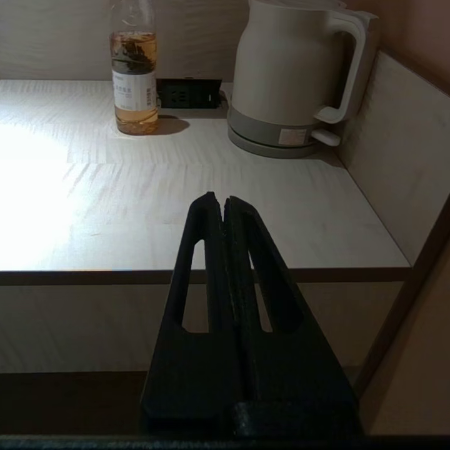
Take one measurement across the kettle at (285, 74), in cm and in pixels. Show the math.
Actual size ≈ 16.9 cm
Opposite edges: (235, 63), (363, 93)
Apparent size = √((363 − 235)² + (93 − 63)²) = 131 px
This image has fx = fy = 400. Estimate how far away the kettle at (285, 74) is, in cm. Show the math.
Depth = focal length × actual size ÷ apparent size = 400 × 16.9 ÷ 131 = 51.6 cm
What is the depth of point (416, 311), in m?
0.448
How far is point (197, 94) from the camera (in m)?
0.687
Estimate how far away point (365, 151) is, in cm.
48.4
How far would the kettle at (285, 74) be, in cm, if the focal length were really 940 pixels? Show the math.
Depth = focal length × actual size ÷ apparent size = 940 × 16.9 ÷ 131 = 121.3 cm
